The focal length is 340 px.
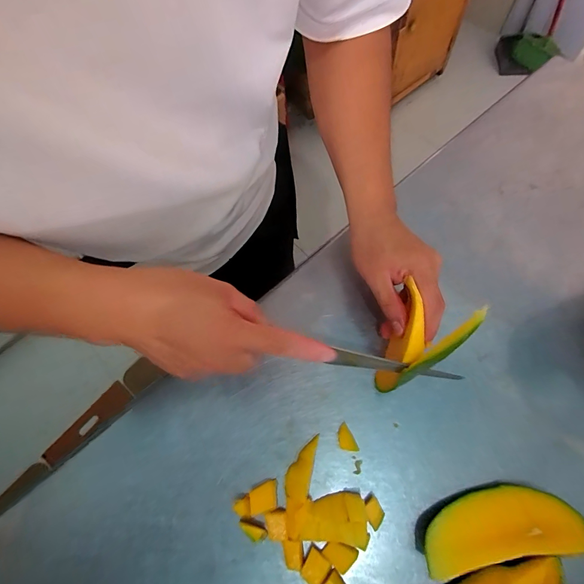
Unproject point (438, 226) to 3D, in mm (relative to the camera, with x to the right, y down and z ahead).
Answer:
(189, -85, 421)

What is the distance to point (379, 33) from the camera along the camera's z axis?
28.6 cm

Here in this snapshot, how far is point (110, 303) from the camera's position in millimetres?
217

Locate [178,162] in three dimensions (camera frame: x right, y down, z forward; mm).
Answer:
(-83, -95, 246)

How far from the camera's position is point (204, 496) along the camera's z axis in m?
0.313

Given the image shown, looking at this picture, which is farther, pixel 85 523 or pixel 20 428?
pixel 20 428

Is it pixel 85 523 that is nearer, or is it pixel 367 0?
pixel 367 0

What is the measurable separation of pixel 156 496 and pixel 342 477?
6.70 inches

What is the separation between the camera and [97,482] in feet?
1.063

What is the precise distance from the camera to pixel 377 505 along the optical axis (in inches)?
11.64

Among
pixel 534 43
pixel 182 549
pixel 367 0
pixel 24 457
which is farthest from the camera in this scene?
pixel 534 43

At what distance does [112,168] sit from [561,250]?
1.545ft

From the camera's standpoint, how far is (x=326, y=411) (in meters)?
0.338

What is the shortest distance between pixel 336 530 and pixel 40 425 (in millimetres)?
1239

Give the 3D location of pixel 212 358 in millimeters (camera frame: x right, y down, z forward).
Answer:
(-56, 47, 243)

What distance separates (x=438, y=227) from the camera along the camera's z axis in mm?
421

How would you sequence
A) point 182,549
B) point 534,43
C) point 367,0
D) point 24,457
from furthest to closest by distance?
point 534,43 → point 24,457 → point 182,549 → point 367,0

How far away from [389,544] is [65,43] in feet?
1.316

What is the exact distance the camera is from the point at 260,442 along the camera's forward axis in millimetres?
330

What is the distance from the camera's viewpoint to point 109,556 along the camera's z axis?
30.4 cm

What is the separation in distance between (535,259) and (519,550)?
292 mm

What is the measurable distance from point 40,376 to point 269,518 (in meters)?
1.264
